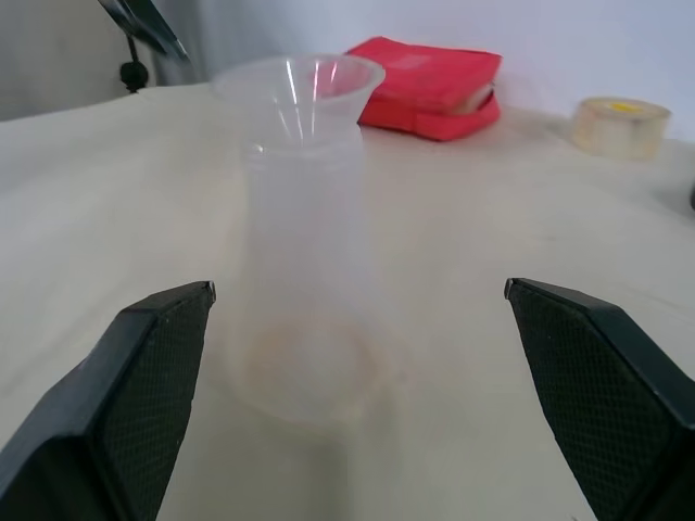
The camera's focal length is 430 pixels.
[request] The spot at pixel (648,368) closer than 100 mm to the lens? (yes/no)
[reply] yes
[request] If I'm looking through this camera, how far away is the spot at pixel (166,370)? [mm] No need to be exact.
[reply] roughly 72 mm
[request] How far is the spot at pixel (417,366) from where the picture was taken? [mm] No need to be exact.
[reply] roughly 233 mm
